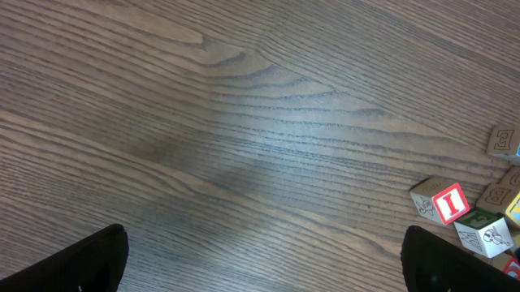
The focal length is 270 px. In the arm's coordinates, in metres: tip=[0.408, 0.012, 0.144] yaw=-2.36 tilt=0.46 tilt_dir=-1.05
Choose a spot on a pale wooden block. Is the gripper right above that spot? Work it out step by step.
Pale wooden block: pixel (437, 195)
Going straight down, the gripper lands at: (238, 181)
Gap right in the picture ≈ 0.178 m
Gap up in the picture ≈ -0.009 m
Picture right, in the arm's axes = (cos(yaw), sin(yaw)) = (cos(-2.36), sin(-2.36)) = (-0.710, -0.704)
Picture up, in the arm's axes = (-sin(yaw), cos(yaw)) = (0.704, -0.710)
Move = gap right · picture right + gap up · picture up = 0.178 · (-0.710, -0.704) + (-0.009) · (0.704, -0.710) = (-0.133, -0.119) m
Goal = tip + move = (0.408, 0.012) + (-0.133, -0.119) = (0.275, -0.107) m
Distance to move = √((-0.133)² + (-0.119)²) = 0.178 m
Lined up (within 0.02 m)? 0.178 ≥ 0.02, so no
